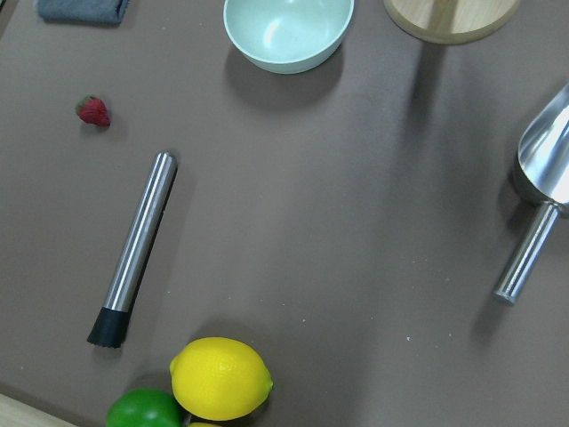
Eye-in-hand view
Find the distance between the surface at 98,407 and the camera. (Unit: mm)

Roughly 404 mm from the viewpoint.

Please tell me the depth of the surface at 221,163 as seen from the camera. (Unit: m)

It's 0.447 m away.

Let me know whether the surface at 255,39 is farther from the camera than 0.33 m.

Yep.

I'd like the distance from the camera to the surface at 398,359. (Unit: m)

Roughly 0.373 m.

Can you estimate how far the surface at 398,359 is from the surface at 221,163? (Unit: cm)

I get 26.5 cm.

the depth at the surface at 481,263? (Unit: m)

Somewhere near 0.382 m.

